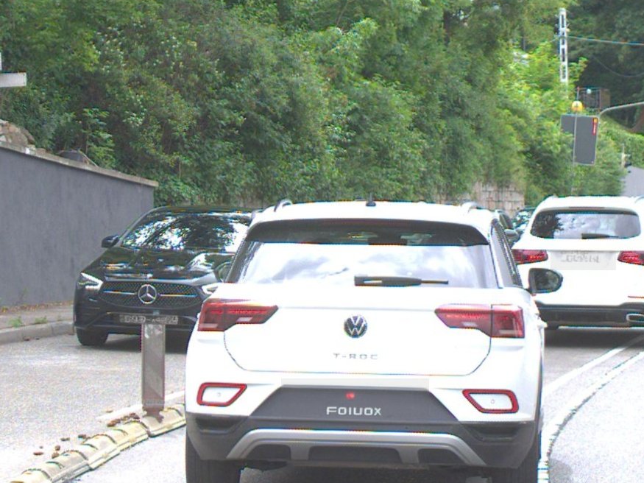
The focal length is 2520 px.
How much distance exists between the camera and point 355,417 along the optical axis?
461 inches

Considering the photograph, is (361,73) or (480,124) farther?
(480,124)

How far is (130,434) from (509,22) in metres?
51.4

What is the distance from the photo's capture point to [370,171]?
4893 centimetres

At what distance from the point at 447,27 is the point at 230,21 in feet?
57.7

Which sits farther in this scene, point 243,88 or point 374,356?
point 243,88

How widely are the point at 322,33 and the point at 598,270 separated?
728 inches

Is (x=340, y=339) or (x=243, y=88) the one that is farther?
(x=243, y=88)

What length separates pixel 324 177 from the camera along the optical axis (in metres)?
45.3

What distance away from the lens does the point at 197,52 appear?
39.0 metres

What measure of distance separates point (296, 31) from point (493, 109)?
22.9 meters

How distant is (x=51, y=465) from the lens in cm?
1458

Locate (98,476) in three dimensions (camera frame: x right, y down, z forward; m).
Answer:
(-1.24, 1.30, 14.01)

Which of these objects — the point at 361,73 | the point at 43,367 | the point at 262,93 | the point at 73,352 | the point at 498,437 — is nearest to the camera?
the point at 498,437

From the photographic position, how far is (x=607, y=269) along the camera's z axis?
26.8 metres

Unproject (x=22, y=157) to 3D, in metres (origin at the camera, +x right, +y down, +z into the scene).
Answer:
(-3.58, -1.00, 30.00)

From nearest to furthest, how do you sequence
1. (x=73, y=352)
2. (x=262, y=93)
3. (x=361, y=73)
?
(x=73, y=352)
(x=262, y=93)
(x=361, y=73)

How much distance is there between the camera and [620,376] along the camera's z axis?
23382 mm

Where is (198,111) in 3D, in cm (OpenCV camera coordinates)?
(-190, -197, 3852)

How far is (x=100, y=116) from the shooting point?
39.6m

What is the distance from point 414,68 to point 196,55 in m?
18.3

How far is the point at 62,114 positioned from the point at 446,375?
23.6 meters

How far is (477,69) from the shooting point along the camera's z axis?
6344cm
